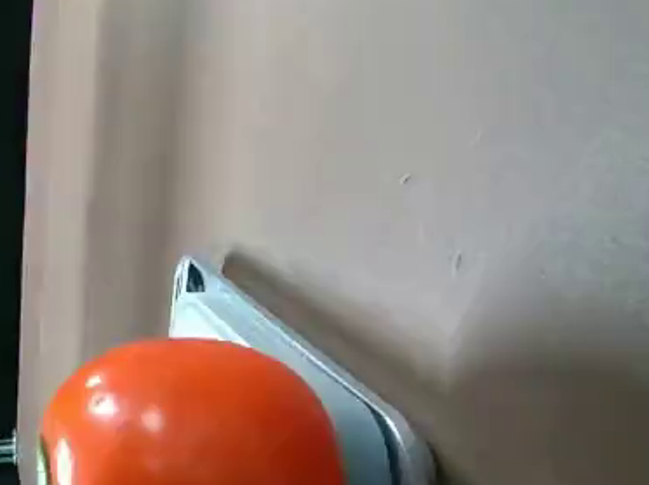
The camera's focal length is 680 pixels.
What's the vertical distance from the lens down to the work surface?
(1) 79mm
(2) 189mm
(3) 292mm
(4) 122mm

4

